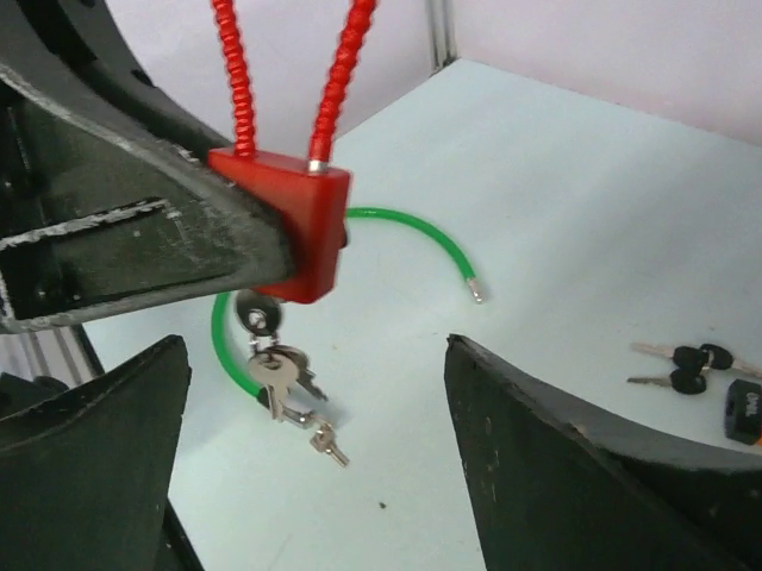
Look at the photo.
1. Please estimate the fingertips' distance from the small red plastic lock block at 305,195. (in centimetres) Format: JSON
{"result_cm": 5.3}
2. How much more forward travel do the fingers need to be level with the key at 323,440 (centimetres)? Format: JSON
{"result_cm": 10.2}
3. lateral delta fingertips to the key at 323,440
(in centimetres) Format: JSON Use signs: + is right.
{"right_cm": 0.5}
